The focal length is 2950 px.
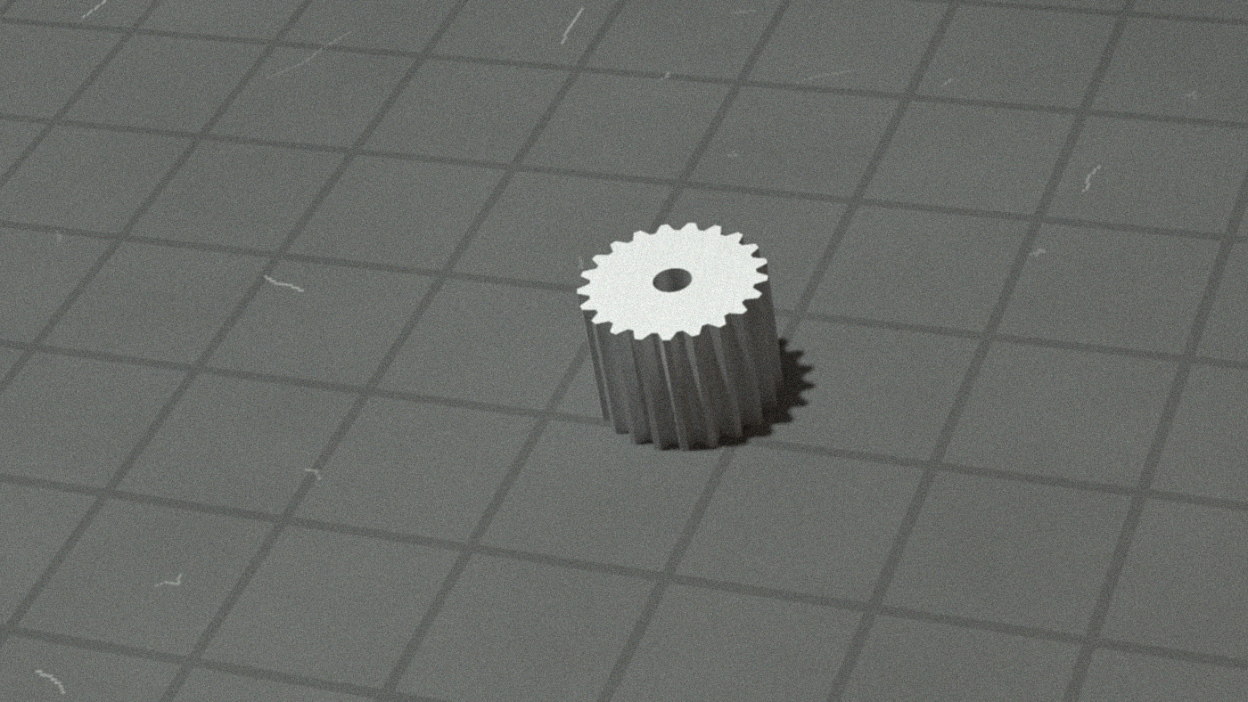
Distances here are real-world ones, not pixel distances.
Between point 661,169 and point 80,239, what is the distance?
0.10 meters

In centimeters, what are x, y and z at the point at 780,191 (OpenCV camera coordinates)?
(2.6, -2.7, 49.1)

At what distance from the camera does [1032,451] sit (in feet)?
1.41

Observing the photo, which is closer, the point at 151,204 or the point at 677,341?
the point at 677,341

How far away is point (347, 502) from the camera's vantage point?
444 mm

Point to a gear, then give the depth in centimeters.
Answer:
(681, 336), 43.1 centimeters

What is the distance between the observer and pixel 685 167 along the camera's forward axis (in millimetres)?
501

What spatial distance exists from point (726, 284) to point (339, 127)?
0.11 m

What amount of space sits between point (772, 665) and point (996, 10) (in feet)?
0.55

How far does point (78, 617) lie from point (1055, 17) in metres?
0.20

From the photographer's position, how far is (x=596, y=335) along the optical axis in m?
0.44

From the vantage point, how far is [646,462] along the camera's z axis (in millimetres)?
442

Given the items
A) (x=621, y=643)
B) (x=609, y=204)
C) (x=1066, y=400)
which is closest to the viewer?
(x=621, y=643)

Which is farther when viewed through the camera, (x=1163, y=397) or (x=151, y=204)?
(x=151, y=204)

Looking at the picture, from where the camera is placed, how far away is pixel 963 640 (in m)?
0.40

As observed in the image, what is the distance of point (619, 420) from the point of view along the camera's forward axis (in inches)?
17.57

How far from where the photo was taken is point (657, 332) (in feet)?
1.41

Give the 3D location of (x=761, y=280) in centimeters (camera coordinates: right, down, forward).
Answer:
(2.0, -1.0, 43.7)
